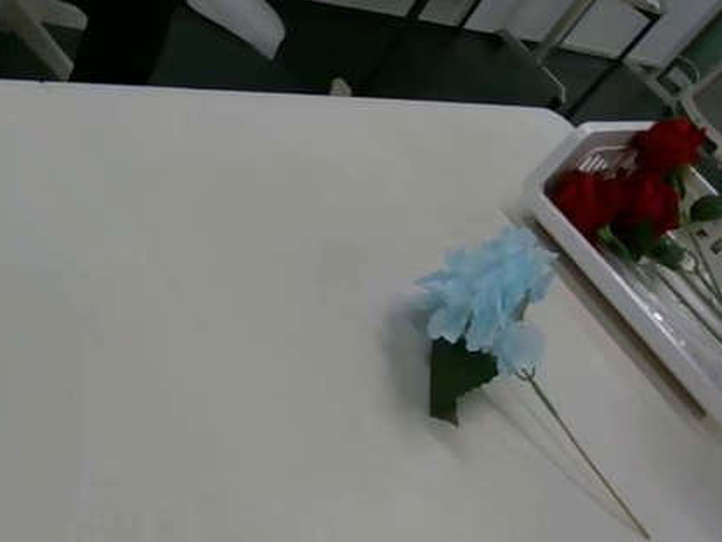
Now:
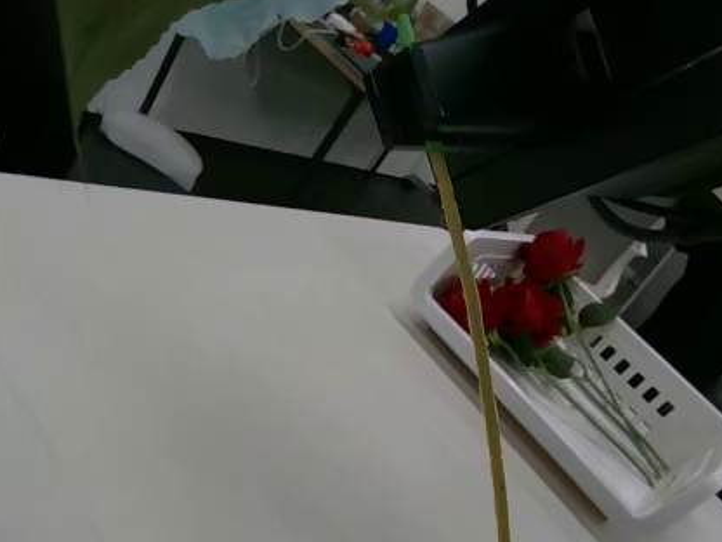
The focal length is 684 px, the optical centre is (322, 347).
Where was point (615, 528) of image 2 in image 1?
[712, 422]
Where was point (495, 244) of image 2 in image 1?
[611, 135]
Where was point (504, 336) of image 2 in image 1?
[616, 231]
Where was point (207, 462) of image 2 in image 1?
[348, 367]
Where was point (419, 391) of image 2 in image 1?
hidden
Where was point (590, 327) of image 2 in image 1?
[703, 220]
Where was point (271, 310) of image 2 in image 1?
[391, 213]
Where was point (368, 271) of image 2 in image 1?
[478, 165]
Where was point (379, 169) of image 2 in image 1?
[467, 24]
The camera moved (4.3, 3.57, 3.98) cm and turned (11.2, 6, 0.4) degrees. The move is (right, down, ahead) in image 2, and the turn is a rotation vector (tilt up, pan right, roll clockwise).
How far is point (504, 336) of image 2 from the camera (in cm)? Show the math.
In image 1: (616, 231)
Lens distortion: small
Corrected for the turn = (616, 231) rotated by (-11.2, -6, -0.4) degrees = (531, 366)
Shift in y = 366 − 336 = 30 px
Pixels from centre = 366 − 347 = 19 px
Depth = (focal length × move down − pixels from centre × move ahead) / shift = (684 × 3.57 − 19 × 3.98) / 30 = (2441.88 − 75.62) / 30 = 2366.26 / 30 = 78.9 cm
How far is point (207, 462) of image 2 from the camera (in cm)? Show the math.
In image 1: (348, 367)
Lens distortion: small
Corrected for the turn = (348, 367) rotated by (-11.2, -6, -0.4) degrees = (276, 504)
Shift in x = 276 − 207 = 69 px
Pixels from centre = 276 − 322 = -46 px
Depth = (focal length × move right − pixels from centre × move ahead) / shift = (684 × 4.3 − (-46) × 3.98) / 69 = (2941.2 − (-183.08)) / 69 = 3124.28 / 69 = 45.3 cm
